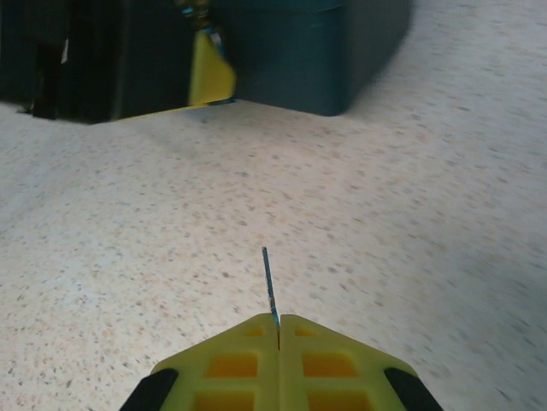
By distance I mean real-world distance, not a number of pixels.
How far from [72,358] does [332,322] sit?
0.191m

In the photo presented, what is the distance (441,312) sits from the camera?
170 mm

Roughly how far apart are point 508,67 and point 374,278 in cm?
15.8

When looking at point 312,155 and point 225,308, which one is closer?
point 225,308

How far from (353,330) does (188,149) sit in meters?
0.190

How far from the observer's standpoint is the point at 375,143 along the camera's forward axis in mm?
220

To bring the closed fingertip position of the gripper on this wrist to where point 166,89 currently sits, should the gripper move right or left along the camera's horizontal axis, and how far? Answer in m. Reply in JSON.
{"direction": "left", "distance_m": 0.052}

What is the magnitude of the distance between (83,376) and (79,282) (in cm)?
7.1

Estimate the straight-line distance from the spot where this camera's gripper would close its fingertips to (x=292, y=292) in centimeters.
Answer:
11.0

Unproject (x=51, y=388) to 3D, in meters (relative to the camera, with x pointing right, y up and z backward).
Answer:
(-0.158, -0.127, -0.235)

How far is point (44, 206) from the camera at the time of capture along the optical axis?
31.8cm

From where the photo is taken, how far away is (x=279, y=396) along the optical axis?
0.057 meters

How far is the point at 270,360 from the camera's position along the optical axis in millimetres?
67

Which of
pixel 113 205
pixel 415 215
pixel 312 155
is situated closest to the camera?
pixel 415 215

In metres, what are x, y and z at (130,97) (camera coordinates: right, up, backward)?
(-0.063, 0.049, -0.146)

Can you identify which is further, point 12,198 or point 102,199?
point 12,198

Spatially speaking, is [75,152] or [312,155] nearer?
[312,155]

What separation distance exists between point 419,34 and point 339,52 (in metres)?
0.108

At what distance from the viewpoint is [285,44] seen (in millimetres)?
177

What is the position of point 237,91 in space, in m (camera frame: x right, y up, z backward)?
(-0.026, 0.081, -0.229)

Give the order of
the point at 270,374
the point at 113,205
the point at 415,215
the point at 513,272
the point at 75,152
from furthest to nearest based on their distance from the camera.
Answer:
the point at 75,152, the point at 113,205, the point at 415,215, the point at 513,272, the point at 270,374

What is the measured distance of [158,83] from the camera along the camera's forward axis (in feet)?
0.499

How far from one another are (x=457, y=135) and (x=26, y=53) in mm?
215

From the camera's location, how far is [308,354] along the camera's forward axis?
0.071 metres

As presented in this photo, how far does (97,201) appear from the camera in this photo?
294mm

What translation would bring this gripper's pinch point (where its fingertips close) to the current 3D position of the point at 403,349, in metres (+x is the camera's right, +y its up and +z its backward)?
(0.065, -0.037, -0.077)

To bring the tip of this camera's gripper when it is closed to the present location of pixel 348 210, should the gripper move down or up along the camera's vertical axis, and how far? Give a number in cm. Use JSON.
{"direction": "up", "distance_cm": 3.4}
